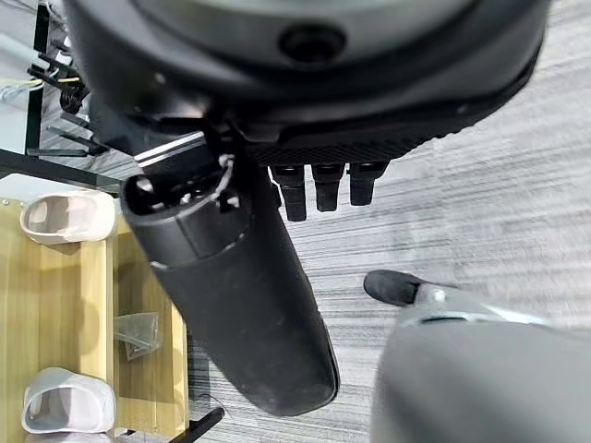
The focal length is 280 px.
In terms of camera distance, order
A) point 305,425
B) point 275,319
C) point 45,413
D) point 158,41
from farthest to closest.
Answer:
point 305,425 → point 45,413 → point 275,319 → point 158,41

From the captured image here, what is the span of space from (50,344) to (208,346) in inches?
26.08

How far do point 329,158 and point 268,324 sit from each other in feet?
0.152

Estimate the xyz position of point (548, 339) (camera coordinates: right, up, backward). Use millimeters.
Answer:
(114, -49, -124)

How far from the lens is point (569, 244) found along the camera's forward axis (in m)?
0.474

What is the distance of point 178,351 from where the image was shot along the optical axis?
0.644 metres

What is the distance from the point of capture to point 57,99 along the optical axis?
41.13 inches

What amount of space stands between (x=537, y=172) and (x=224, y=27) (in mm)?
648

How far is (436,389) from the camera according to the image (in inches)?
4.25

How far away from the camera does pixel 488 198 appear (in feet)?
1.726

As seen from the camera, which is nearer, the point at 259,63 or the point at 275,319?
the point at 259,63

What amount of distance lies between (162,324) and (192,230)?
2.284 ft

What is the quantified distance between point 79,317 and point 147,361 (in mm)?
222

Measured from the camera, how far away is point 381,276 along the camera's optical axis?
572mm

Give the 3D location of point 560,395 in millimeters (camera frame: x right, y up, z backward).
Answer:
(86, -53, -89)

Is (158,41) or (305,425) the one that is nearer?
(158,41)

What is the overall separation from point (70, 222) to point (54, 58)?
97.0cm

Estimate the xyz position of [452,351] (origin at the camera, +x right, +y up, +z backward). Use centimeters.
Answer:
(7.0, -5.3, -12.3)

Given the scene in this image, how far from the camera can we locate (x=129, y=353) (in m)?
0.683

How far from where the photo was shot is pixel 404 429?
0.102m

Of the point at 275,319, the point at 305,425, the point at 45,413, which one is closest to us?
the point at 275,319

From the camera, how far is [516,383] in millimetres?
97

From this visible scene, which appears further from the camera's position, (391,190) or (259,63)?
(391,190)
